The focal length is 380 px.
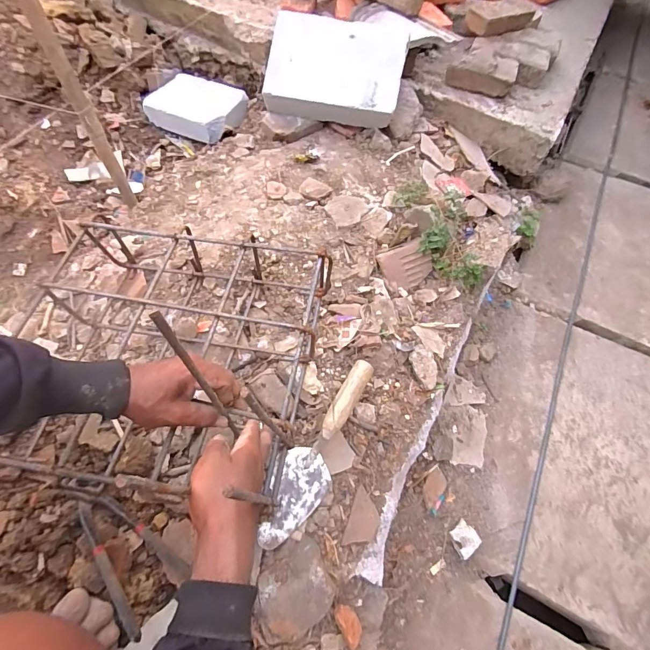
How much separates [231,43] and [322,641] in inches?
60.76

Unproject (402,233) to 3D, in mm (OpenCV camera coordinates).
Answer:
(165, -195, 807)

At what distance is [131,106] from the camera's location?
4.274 ft

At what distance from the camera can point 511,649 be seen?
0.619 meters

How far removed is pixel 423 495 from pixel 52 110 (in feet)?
5.058

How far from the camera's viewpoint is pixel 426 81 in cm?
108.8

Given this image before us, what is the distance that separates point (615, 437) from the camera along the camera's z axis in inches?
31.46

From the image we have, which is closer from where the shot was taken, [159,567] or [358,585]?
[159,567]

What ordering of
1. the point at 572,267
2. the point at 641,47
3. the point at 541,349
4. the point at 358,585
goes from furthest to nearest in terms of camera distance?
the point at 641,47 > the point at 572,267 > the point at 541,349 > the point at 358,585

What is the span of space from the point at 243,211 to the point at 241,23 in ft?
2.544

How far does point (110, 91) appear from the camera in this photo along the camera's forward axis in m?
1.273

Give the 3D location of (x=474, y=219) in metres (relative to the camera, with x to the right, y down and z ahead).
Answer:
(0.343, -0.242, 0.869)

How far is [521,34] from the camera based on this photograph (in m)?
1.158

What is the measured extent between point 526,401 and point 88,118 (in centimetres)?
114.5

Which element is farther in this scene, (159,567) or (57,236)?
(57,236)

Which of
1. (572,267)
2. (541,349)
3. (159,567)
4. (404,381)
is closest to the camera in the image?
(159,567)

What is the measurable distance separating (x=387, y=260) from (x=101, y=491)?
62.9cm

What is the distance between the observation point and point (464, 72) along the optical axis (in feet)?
3.425

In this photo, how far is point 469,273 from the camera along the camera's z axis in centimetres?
82.1

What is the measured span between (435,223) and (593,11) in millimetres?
1427

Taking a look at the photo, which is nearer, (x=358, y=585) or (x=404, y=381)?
(x=358, y=585)

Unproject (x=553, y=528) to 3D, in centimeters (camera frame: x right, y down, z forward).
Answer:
(42.2, 37.6, 70.1)

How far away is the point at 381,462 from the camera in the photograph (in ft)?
2.094
